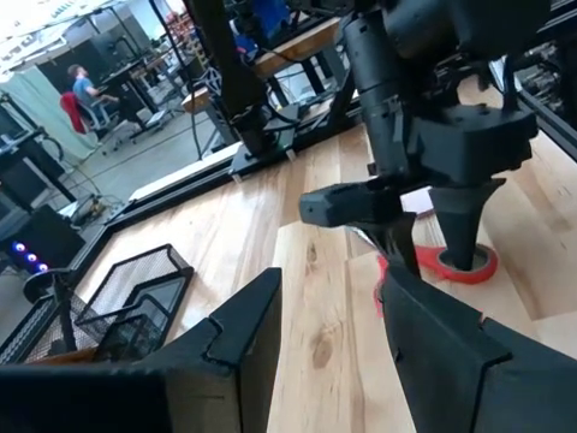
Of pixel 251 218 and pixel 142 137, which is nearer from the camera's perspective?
pixel 251 218

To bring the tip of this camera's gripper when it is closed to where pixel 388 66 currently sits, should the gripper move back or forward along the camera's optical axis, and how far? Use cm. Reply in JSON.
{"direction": "forward", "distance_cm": 14.3}

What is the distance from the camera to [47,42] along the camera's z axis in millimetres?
4591

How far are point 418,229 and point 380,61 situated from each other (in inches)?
7.27

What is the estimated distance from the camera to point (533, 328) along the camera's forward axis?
254 mm

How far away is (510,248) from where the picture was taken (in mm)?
312

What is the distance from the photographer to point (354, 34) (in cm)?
26.3

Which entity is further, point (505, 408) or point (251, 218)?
point (251, 218)

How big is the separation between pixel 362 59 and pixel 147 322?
0.363 metres

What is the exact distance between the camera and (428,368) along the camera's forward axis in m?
0.076

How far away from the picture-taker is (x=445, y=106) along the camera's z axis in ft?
0.851

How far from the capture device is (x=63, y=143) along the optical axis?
4556 millimetres

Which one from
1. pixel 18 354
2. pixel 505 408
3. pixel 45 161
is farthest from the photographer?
pixel 45 161

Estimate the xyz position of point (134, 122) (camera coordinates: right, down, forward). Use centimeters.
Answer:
(-200.0, -122.3, 512.7)

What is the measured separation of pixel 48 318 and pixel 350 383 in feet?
1.826

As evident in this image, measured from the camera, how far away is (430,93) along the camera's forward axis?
0.857ft

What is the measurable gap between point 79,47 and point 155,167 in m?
2.112

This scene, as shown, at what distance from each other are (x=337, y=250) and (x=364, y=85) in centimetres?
20.2

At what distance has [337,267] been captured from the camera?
0.399 m

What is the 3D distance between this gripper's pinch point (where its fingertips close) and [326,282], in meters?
0.287

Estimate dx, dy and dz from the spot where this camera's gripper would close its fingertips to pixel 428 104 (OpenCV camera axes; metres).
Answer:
(0.080, -0.096, 0.150)

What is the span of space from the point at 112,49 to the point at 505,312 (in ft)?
18.632

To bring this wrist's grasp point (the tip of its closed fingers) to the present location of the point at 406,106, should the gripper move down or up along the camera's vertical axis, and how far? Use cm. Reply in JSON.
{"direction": "up", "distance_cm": 9.1}

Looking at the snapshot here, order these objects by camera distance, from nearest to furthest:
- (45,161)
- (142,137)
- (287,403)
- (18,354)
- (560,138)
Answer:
1. (287,403)
2. (560,138)
3. (18,354)
4. (45,161)
5. (142,137)

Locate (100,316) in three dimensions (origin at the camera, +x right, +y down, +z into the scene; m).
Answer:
(-0.218, 0.117, 0.458)

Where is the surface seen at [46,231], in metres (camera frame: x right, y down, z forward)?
(-2.099, 0.132, 3.435)
